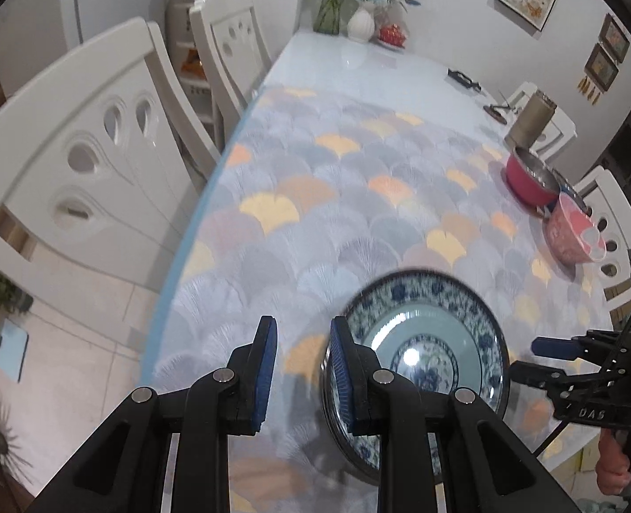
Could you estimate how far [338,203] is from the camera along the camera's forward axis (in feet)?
0.899

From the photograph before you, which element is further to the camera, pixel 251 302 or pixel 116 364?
pixel 116 364

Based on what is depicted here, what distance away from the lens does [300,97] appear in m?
0.376

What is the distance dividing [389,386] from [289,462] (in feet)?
0.458

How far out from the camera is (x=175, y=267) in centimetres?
20.5

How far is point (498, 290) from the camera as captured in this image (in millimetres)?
262

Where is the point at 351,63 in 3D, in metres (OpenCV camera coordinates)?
(0.096, -0.485, 0.555)

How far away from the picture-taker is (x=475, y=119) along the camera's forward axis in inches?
21.63

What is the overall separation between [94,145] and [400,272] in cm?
33.6

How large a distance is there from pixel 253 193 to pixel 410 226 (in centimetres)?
16.7

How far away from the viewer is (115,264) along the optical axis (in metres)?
0.252

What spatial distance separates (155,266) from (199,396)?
320mm

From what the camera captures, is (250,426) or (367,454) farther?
(367,454)

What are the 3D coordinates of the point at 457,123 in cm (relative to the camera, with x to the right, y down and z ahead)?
(31.9, -29.2, 49.2)

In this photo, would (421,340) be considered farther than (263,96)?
No

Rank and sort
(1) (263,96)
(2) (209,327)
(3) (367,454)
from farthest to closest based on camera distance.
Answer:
(1) (263,96) > (2) (209,327) > (3) (367,454)

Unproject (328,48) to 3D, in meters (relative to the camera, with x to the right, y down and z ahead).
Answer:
(0.047, -0.592, 0.607)

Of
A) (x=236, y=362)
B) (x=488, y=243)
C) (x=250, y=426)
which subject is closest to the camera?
(x=250, y=426)

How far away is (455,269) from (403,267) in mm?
67

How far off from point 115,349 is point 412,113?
1.177 m

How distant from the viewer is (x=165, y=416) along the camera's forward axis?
0.059 metres

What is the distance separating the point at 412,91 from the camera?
20.92 inches

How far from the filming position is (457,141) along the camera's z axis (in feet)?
1.359
